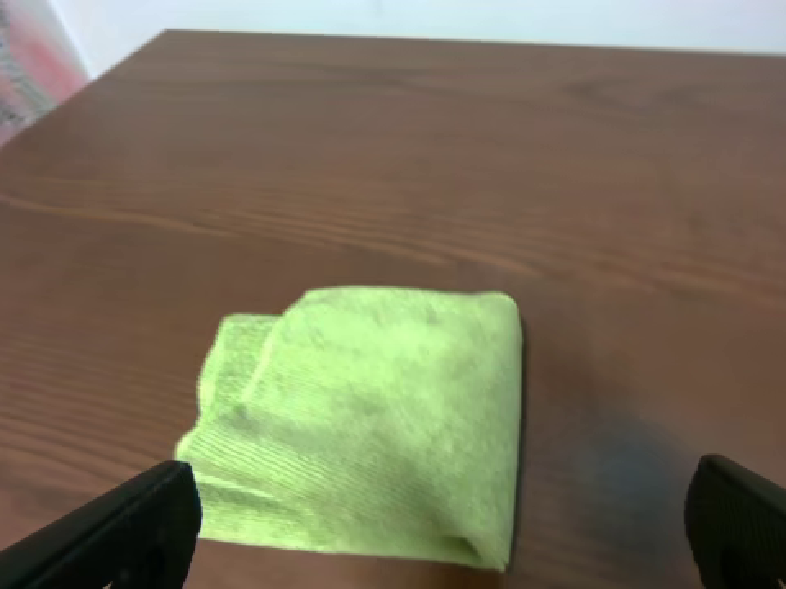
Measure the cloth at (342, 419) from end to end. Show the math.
Actual span ≈ 15.0 cm
Opposite edges: (199, 410), (518, 432)
Apparent span = √((518 - 199)² + (432 - 410)²) = 320 px
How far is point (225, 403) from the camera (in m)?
0.254
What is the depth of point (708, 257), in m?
0.341
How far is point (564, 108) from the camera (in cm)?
47.6
